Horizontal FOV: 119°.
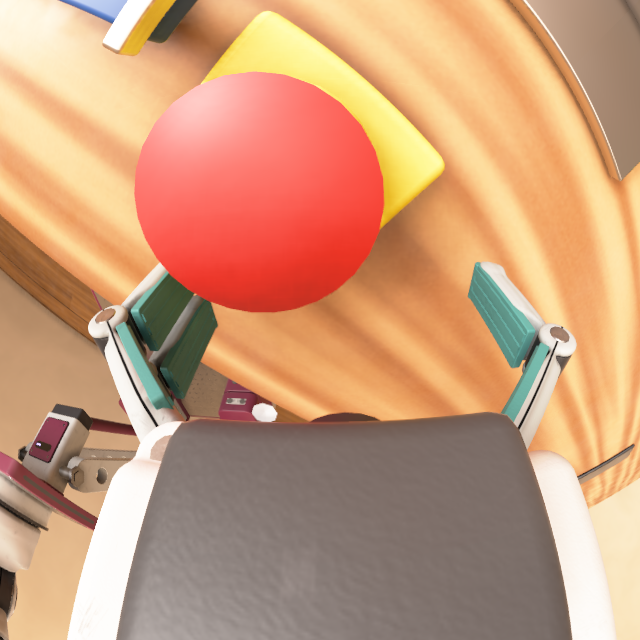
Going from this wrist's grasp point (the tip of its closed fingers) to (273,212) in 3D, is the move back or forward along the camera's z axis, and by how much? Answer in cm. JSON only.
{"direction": "back", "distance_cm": 7.2}

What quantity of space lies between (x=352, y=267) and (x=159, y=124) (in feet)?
0.184

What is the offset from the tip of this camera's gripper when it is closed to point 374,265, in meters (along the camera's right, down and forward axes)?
(0.019, -0.010, 0.020)

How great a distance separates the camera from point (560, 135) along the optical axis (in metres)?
0.098

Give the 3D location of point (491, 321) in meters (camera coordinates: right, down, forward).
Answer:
(0.068, 0.001, 0.109)

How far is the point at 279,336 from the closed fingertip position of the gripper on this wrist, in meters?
0.066

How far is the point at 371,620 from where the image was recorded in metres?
0.011

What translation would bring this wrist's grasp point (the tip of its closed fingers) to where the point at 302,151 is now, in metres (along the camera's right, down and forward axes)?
(-0.011, -0.015, -0.079)

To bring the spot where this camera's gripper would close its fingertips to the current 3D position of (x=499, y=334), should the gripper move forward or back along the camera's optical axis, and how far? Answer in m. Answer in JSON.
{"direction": "back", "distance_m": 0.028}

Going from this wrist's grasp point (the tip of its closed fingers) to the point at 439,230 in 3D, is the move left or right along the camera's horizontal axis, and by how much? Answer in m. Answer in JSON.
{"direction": "right", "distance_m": 0.050}

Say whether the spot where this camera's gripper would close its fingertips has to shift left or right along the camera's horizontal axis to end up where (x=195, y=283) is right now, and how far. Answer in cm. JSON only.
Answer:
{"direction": "left", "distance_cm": 4.0}

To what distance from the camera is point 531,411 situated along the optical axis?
63mm

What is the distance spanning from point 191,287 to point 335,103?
0.187 ft

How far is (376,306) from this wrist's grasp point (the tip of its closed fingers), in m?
0.043

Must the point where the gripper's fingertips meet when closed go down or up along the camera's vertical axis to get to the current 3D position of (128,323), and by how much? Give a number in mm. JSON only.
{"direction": "down", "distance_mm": 18}

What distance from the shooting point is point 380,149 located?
0.094 metres

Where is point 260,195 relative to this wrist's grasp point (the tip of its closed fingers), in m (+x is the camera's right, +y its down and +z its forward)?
(-0.020, -0.008, -0.074)

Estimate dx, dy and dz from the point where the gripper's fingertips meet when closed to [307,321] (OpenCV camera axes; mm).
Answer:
(-15, 18, 43)

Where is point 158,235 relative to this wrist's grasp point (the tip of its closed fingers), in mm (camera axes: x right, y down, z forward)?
(-47, -3, -66)

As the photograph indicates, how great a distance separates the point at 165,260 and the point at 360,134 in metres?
0.055
